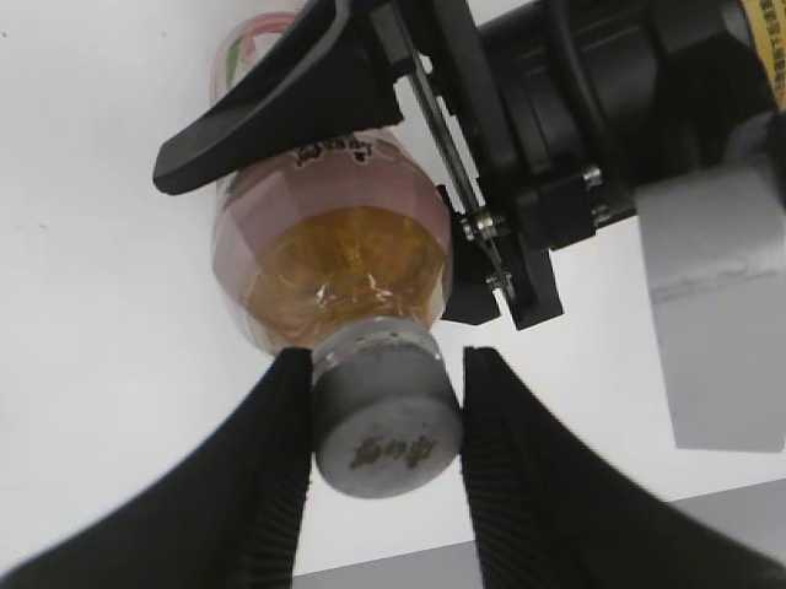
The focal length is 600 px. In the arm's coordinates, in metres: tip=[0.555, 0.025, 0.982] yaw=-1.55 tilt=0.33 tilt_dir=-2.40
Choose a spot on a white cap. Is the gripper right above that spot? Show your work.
White cap: at (383, 427)
Going straight down, the gripper lands at: (390, 398)
Offset right in the image ≈ -0.004 m
Offset up in the image ≈ 0.004 m
Image right, in the arm's axes = (cos(yaw), sin(yaw)) = (cos(-1.55), sin(-1.55)) = (0.021, -1.000)
Image up, in the arm's axes = (-sin(yaw), cos(yaw)) = (1.000, 0.021)
Move = offset right × image right + offset up × image up = -0.004 × (0.021, -1.000) + 0.004 × (1.000, 0.021) = (0.004, 0.004) m
New position = tip + move = (0.555, 0.025) + (0.004, 0.004) = (0.559, 0.029) m
Length of the move = √(0.004² + 0.004²) = 0.006 m
Lined up (within 0.02 m)? 0.006 < 0.02, so yes
